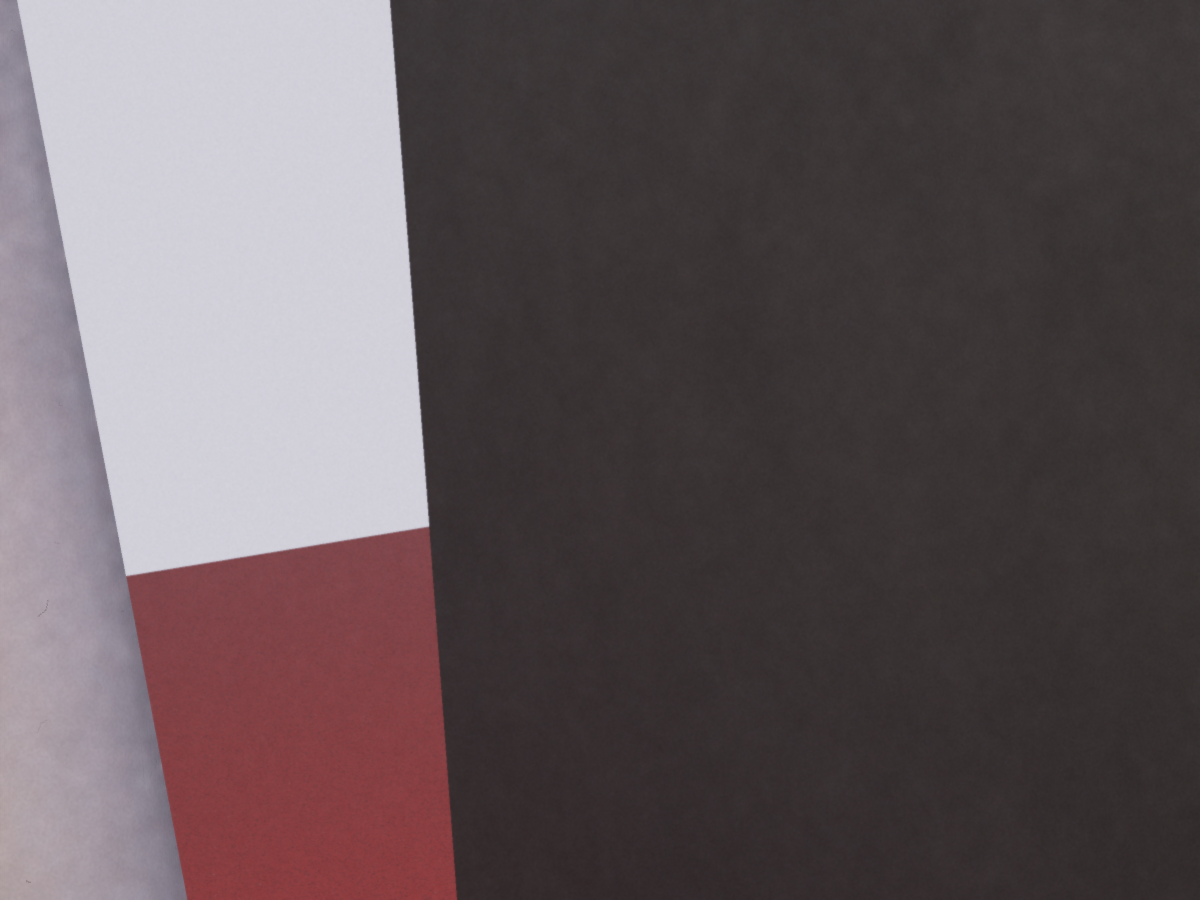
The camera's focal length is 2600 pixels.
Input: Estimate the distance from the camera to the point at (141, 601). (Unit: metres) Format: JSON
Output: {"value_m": 5.13}
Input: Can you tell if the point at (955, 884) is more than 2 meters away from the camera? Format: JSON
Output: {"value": false}
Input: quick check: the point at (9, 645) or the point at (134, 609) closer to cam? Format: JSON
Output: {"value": "point at (9, 645)"}
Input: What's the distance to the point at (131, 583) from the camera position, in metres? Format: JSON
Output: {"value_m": 5.29}
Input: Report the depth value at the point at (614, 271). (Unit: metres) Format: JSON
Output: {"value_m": 0.91}
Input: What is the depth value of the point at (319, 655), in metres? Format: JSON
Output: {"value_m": 4.63}
